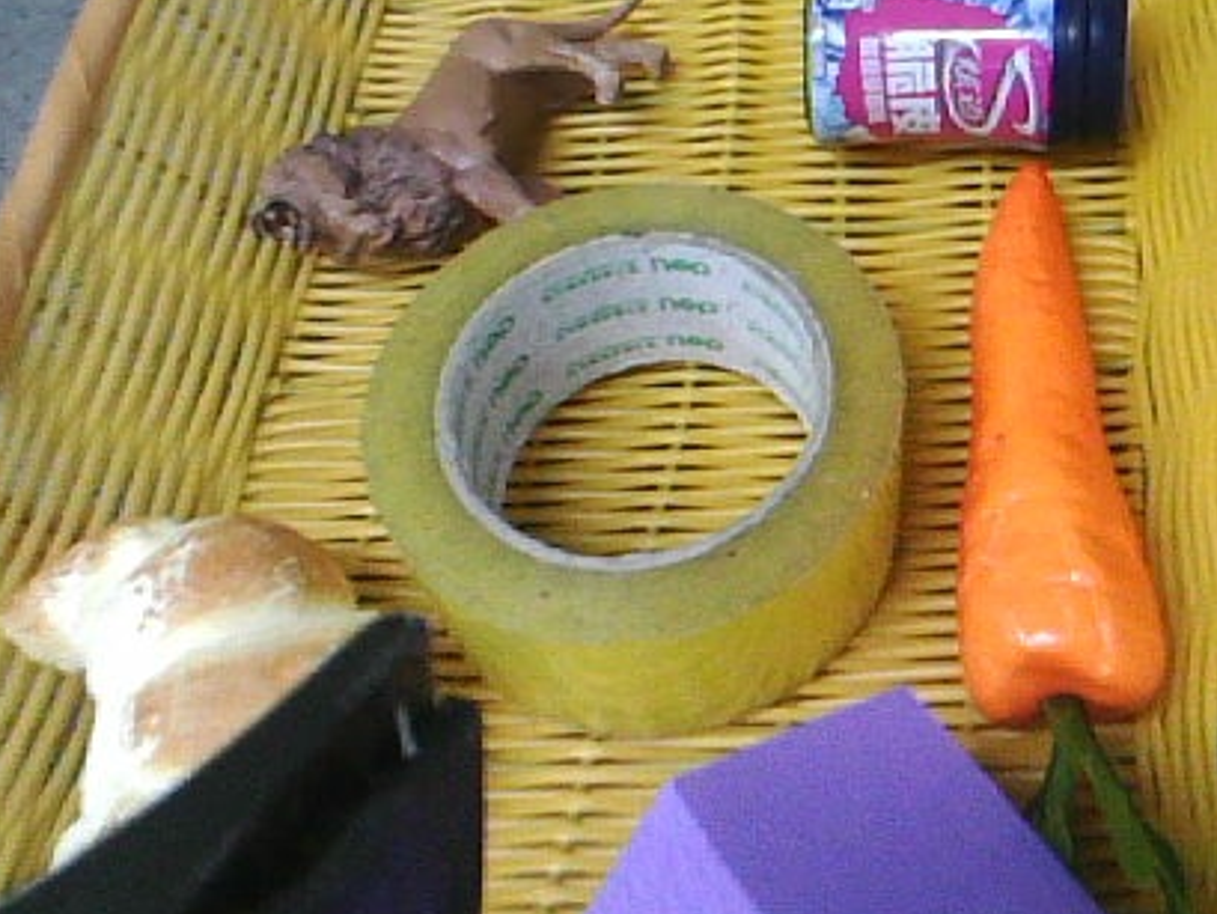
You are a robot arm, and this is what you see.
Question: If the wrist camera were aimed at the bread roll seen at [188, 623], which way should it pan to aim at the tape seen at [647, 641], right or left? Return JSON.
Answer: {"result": "right"}

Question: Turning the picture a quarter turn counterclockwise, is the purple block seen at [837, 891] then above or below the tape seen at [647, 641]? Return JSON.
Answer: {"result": "above"}

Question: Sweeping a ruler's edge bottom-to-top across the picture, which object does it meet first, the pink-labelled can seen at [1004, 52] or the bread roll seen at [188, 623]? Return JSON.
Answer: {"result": "the bread roll"}

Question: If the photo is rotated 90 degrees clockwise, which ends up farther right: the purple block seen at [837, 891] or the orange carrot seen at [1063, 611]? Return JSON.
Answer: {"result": "the orange carrot"}

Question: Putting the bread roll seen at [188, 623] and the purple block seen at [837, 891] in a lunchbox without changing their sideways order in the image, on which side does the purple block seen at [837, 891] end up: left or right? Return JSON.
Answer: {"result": "right"}

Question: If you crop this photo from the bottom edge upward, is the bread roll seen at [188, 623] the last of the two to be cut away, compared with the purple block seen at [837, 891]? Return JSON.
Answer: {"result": "yes"}

